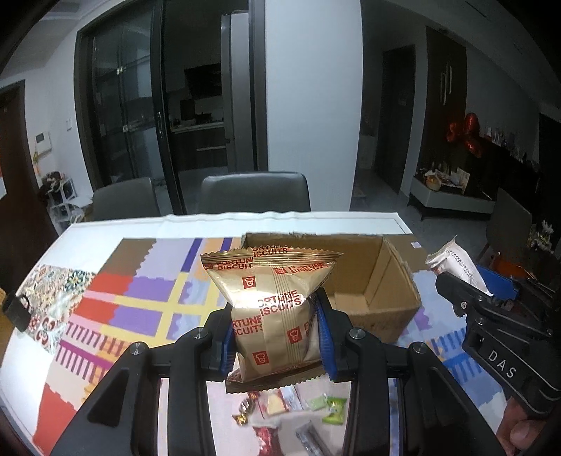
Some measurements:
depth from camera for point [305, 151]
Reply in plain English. Point [305, 151] has a depth from the camera of 1.29 meters.
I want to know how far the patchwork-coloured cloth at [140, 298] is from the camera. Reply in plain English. The camera's distance to the patchwork-coloured cloth at [140, 298] comes out to 0.40 meters.
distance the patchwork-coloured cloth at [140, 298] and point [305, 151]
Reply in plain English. The segment joining the patchwork-coloured cloth at [140, 298] and point [305, 151] has a length of 1.23 meters.
